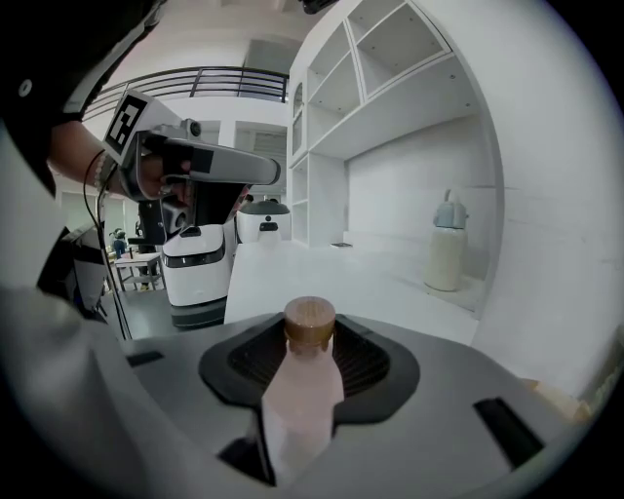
What distance is the brown cork-like cap at (310,325) from the camera at? (Unit: inches) Answer: Depth: 3 inches.
For this image, determine the depth of the spot at (320,127). (Unit: inches) Answer: Estimated at 27 inches.
Quick one: depth of the spot at (175,222)? (Unit: inches) Answer: Somewhere near 5 inches.
Of the spot at (284,153) and the spot at (319,269), which one is farther from the camera? Answer: Looks like the spot at (284,153).
Depth estimate for the spot at (289,229), please. (Unit: inches) Answer: Roughly 56 inches from the viewpoint.
Along the viewing direction, how far away is the spot at (247,147)? (Unit: inches) Answer: Roughly 104 inches from the viewpoint.
Distance between the brown cork-like cap at (310,325) and the spot at (319,269) please
(Unit: inches) Answer: It comes to 15 inches.
